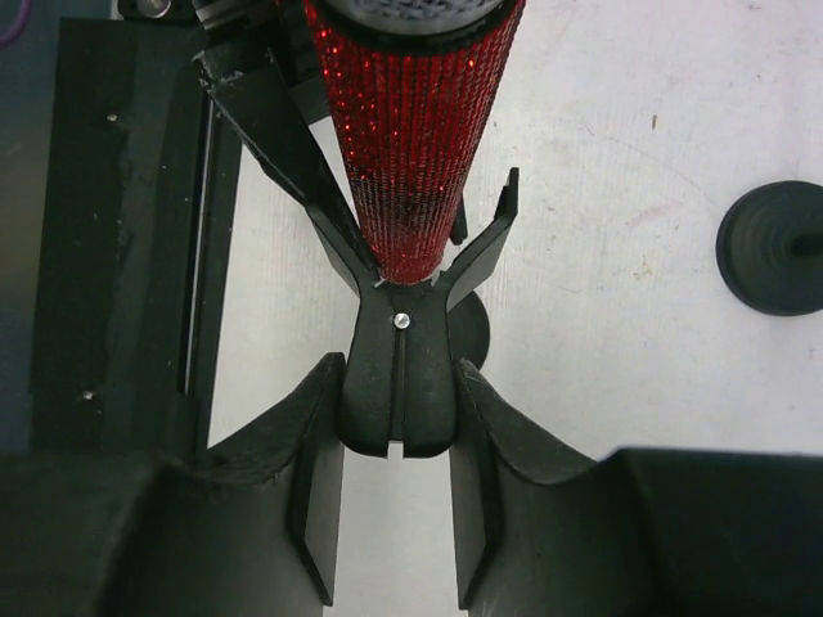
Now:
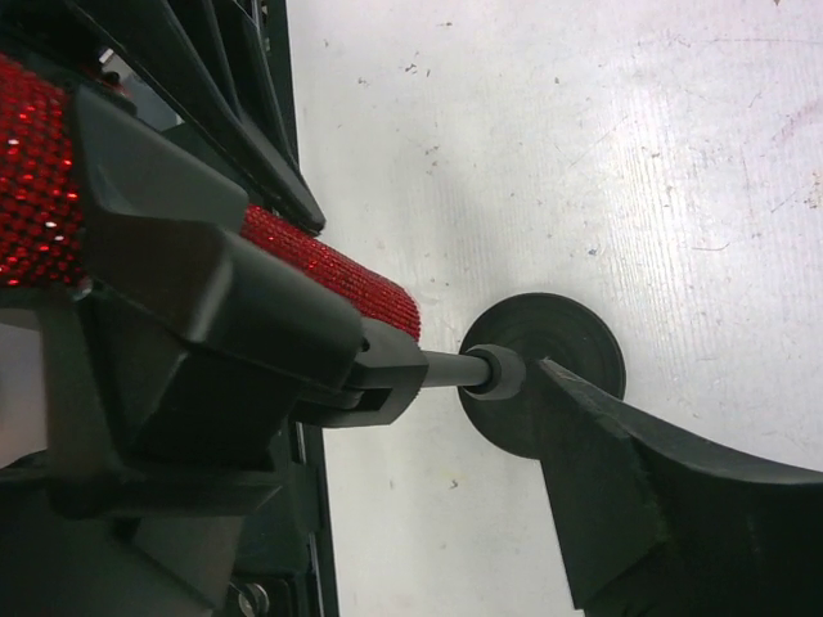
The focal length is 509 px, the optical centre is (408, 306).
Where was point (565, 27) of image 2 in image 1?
[511, 83]
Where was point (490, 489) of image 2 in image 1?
hidden
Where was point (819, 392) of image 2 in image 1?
[608, 405]
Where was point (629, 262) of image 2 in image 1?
[512, 285]
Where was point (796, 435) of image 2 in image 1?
[588, 431]
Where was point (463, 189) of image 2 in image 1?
hidden
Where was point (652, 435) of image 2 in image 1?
on the gripper
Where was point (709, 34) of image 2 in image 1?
[608, 131]
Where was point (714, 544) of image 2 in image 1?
on the gripper
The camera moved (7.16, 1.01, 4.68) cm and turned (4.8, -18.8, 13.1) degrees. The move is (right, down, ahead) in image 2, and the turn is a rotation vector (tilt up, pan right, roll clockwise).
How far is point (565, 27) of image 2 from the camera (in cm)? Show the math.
Same point in image 1: (511, 83)
Lens distortion: small
Without the rotation = (511, 83) rotated by (-4.8, 18.8, -13.1) degrees = (639, 72)
Disparity in x = 639 - 565 = 74 px
Pixels from centre = 639 - 408 = 231 px
Depth = (focal length * move right - pixels from centre * move ahead) / disparity = (509 * 7.16 - 231 * 4.68) / 74 = (3644.44 - 1081.08) / 74 = 2563.36 / 74 = 34.6 cm
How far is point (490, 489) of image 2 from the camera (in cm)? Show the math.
Same point in image 1: hidden, so can't triangulate
Depth by eye ~ 35.6 cm
